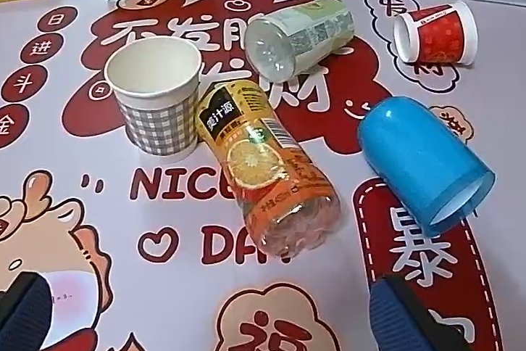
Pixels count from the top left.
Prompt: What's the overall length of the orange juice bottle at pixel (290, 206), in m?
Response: 0.14 m.

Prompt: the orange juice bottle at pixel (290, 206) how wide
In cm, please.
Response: 5 cm.

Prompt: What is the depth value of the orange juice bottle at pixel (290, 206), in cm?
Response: 27 cm.

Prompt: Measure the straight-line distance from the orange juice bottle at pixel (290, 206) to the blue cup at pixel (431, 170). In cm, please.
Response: 11 cm.

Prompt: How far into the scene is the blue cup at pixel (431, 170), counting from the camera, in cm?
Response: 28 cm.

